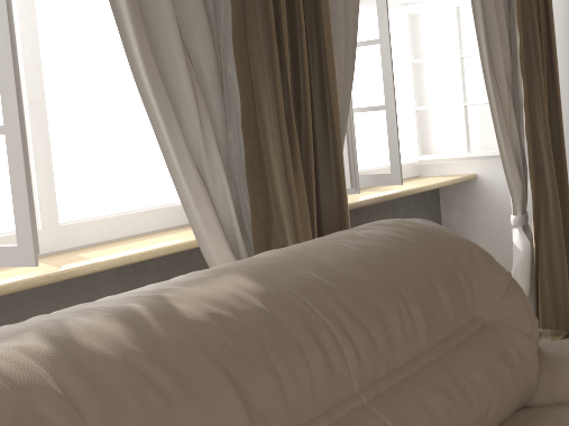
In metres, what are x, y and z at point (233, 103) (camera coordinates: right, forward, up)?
(-0.14, 2.90, 0.32)

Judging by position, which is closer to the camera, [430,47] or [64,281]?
[64,281]

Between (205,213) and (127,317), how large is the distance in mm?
1175

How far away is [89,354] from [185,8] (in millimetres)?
1457

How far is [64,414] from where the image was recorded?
1278 mm

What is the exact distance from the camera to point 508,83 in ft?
15.6

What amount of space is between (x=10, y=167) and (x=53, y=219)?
101cm

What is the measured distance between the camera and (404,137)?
5.72 meters

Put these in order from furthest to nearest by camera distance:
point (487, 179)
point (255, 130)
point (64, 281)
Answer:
point (487, 179)
point (64, 281)
point (255, 130)

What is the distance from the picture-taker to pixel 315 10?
120 inches

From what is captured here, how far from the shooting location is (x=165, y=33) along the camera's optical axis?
101 inches

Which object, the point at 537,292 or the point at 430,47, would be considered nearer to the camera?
the point at 537,292

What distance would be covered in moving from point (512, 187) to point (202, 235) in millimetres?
2477

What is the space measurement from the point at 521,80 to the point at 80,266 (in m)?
2.77

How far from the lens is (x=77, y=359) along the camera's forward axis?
1.39m

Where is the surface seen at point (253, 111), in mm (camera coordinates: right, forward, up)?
(-85, 2779, 282)

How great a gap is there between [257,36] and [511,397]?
121cm

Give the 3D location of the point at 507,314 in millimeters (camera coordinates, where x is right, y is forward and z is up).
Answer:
(528, 2324, -241)

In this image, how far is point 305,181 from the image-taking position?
3041 mm

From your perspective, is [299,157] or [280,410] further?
[299,157]

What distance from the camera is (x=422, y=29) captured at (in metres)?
5.68

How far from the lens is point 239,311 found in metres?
1.67

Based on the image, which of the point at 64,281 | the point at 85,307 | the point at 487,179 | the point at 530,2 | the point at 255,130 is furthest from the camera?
the point at 487,179
